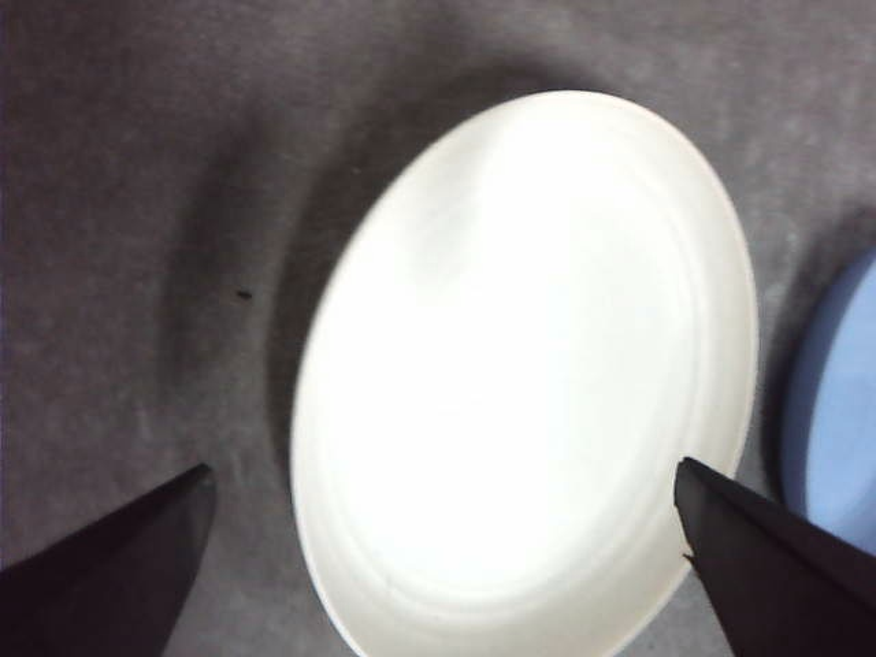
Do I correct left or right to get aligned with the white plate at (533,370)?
right
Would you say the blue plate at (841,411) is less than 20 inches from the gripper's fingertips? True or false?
true
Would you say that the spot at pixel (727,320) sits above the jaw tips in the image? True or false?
true
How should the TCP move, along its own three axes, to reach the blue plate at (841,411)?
right: 8.7 inches; down: 3.8 inches; forward: 8.3 inches
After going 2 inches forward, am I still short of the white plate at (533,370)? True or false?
true
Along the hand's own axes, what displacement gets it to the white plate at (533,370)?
right: 1.2 inches; down: 0.9 inches; forward: 4.1 inches
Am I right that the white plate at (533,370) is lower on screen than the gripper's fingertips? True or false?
false
